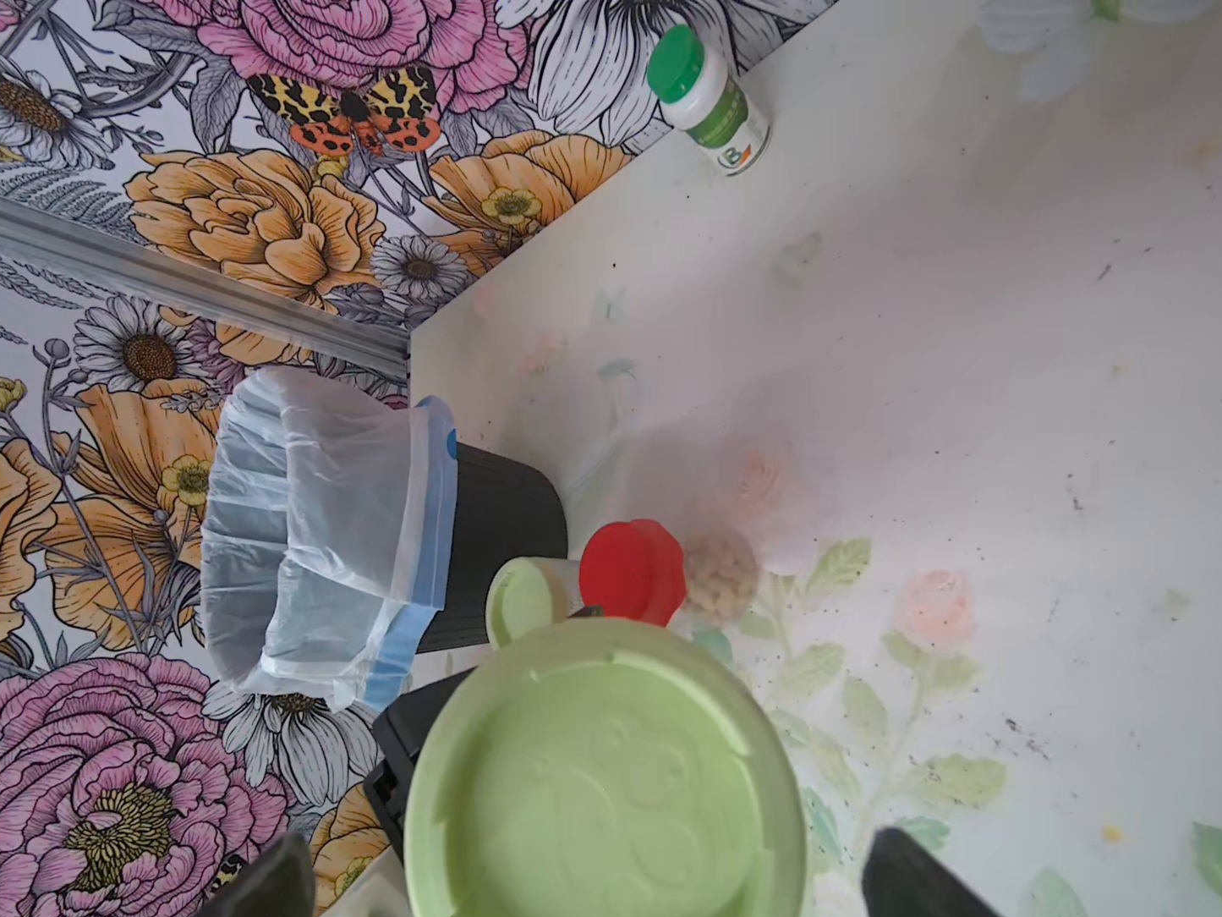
The true length of the green-lidded jar at (x=707, y=107), not its pixel size, is 0.109 m.
Of the two, the green lid at (x=605, y=830) and the red lid at (x=633, y=583), the farther is the red lid.
